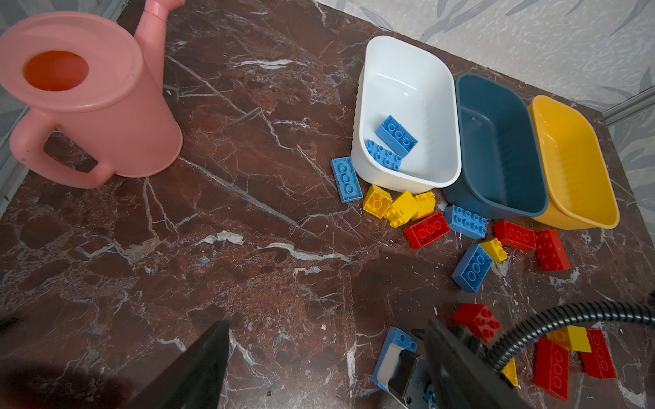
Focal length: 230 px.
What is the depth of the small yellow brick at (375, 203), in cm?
32.7
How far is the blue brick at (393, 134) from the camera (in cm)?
36.2
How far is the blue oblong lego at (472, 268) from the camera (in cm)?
34.9
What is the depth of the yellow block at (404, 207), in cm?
33.5
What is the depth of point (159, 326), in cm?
24.1
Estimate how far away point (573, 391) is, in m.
0.35
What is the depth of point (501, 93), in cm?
43.7
